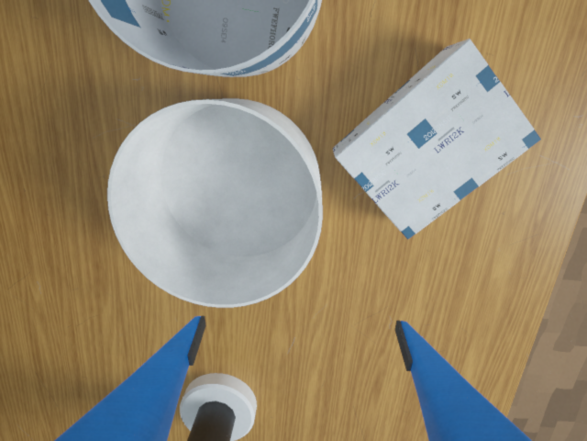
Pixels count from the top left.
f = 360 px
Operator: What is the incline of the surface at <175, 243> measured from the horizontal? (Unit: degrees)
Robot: 89
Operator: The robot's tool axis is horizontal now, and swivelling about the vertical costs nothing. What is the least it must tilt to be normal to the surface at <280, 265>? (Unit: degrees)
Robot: 0
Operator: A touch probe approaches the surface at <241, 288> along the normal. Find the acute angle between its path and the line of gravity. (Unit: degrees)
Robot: 90
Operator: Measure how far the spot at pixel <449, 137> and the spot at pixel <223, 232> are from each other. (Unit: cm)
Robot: 23
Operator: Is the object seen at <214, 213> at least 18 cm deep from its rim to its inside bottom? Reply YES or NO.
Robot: NO
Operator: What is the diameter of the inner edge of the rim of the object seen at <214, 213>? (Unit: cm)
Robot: 15
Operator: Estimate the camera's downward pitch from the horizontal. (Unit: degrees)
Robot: 70
